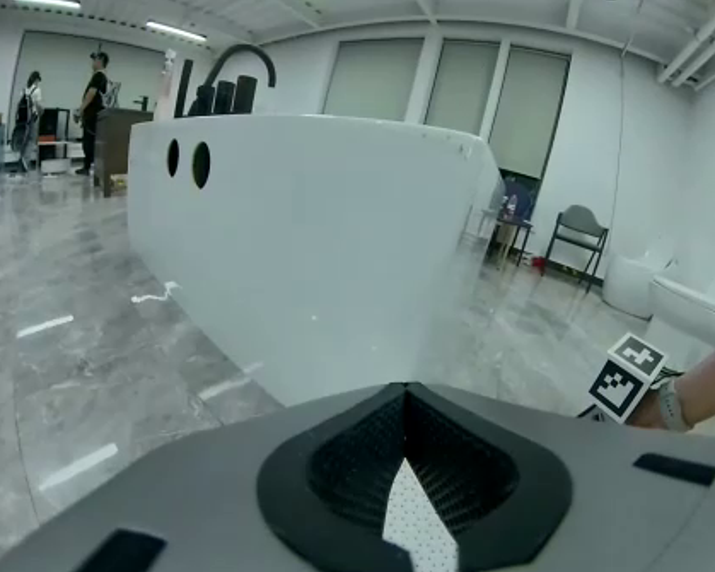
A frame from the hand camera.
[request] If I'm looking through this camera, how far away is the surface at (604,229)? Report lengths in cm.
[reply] about 177.0 cm
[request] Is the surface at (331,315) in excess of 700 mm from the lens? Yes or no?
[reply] no
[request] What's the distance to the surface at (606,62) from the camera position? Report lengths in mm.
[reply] about 1432 mm
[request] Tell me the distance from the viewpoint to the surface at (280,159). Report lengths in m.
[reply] about 0.382 m
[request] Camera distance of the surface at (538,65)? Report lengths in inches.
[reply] about 77.4 in
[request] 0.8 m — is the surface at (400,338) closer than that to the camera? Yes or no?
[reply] yes
